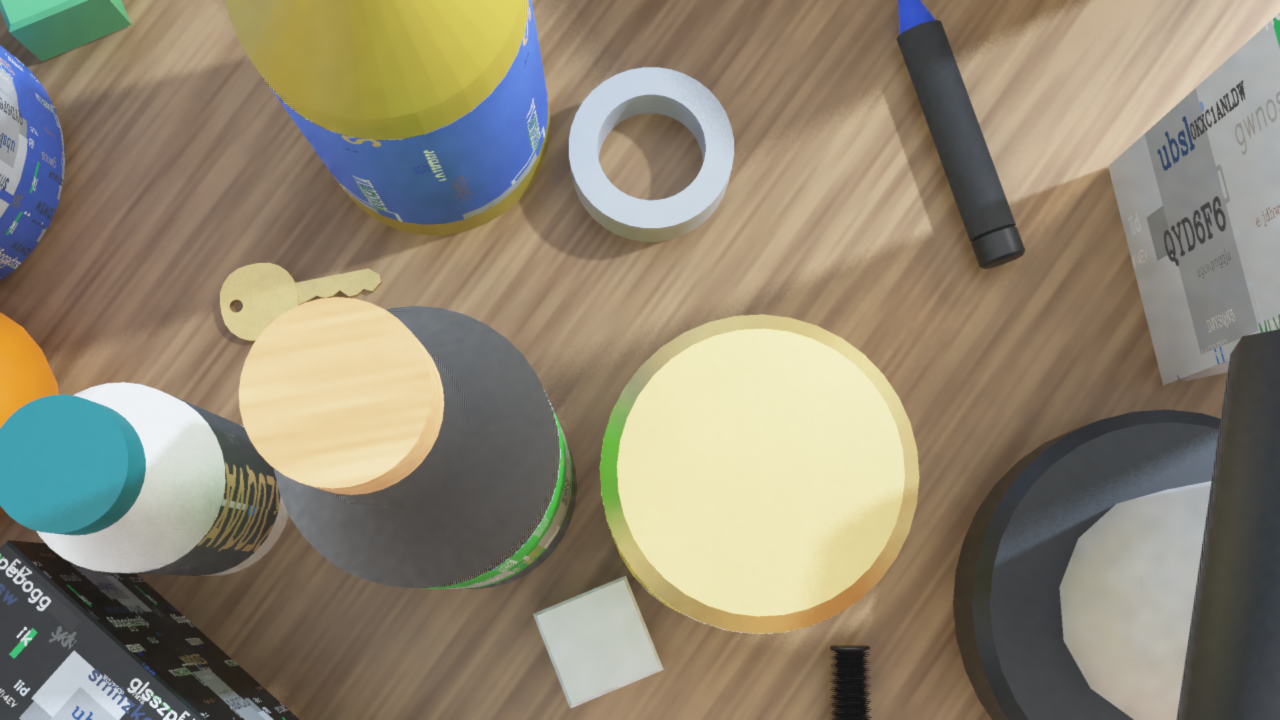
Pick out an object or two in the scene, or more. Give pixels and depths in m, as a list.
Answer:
- marker [957,137]: 0.484 m
- bottle [139,483]: 0.361 m

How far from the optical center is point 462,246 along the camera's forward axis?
49.3 cm

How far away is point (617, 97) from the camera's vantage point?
0.480 metres

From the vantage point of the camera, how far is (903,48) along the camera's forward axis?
493 millimetres

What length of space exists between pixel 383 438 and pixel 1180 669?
195 mm

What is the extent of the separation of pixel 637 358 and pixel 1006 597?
128 millimetres

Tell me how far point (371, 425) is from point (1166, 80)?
335mm

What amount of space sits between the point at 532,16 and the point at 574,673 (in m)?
0.177

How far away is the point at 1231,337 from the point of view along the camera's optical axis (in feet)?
1.408

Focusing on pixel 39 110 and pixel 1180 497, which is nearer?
pixel 1180 497

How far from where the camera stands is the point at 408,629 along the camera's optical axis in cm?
47.7

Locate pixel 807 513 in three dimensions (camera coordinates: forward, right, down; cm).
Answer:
(37.3, 3.8, 3.5)

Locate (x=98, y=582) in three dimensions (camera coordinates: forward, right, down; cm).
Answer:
(43.4, -14.4, 5.9)

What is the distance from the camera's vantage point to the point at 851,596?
37.2 cm

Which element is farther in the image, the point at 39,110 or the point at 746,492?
the point at 39,110

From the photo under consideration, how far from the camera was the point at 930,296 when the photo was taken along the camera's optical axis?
1.613 feet

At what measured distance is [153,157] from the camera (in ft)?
1.629

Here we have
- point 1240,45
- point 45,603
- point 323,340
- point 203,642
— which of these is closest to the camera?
point 323,340
